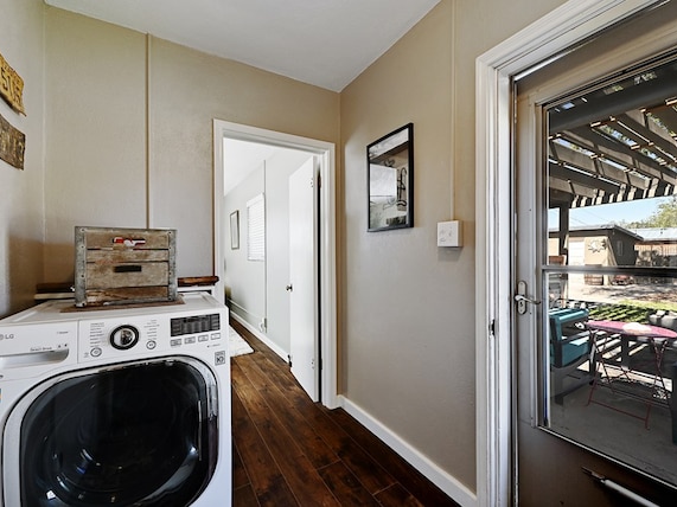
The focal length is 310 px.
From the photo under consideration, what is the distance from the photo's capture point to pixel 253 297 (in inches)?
186

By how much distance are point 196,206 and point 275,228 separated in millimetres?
1823

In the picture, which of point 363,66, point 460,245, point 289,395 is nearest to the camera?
point 460,245

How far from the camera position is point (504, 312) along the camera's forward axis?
1334mm

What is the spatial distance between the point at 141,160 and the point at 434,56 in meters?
1.73

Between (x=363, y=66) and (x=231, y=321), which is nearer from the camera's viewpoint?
(x=363, y=66)

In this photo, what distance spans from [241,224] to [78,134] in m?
3.60

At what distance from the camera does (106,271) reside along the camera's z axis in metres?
1.34

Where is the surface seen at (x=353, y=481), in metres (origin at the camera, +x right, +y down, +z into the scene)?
(0.09, 1.22, 1.66)

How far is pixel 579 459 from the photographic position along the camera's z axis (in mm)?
1172

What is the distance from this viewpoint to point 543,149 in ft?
4.16

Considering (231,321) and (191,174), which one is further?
(231,321)

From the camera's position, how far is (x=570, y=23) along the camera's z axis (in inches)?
41.4

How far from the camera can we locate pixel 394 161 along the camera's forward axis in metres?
1.90

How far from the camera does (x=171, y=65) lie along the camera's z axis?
6.34 feet

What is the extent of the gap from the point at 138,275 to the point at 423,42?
1848mm

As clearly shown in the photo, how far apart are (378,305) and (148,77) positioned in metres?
1.95

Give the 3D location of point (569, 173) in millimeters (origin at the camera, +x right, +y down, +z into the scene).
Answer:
(909, -314, 1191)

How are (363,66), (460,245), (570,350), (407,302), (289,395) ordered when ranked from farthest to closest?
(289,395) > (363,66) > (407,302) > (460,245) > (570,350)

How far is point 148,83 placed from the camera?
187 centimetres

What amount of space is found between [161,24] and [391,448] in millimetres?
2815

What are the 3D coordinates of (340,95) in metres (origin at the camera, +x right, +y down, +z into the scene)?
(0.02, -1.26, 2.49)

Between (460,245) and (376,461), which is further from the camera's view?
(376,461)
